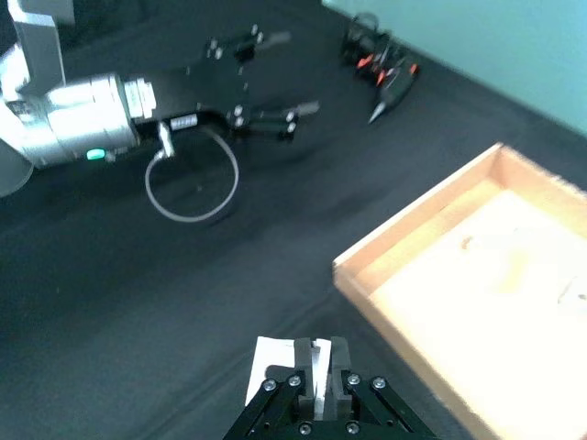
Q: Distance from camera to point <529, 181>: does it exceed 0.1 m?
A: Yes.
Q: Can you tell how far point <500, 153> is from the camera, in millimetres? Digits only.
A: 336
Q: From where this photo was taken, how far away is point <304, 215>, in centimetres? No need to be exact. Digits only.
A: 35
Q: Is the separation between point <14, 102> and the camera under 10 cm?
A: No.
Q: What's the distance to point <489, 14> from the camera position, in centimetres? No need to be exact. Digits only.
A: 66
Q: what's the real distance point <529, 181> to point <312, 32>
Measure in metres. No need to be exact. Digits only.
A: 0.38
